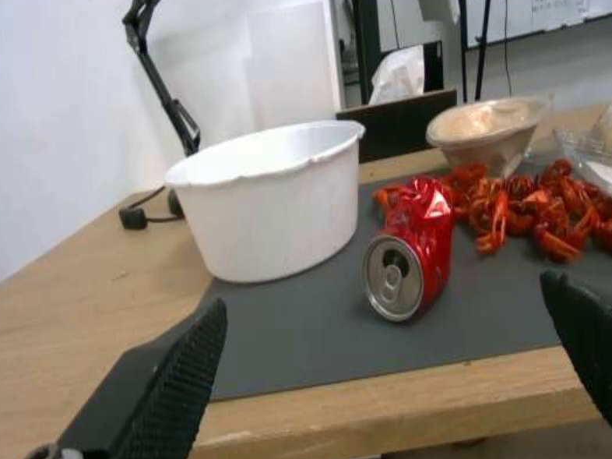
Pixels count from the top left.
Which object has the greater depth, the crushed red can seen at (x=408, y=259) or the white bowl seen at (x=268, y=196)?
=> the white bowl
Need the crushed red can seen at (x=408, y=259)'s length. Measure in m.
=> 0.129 meters
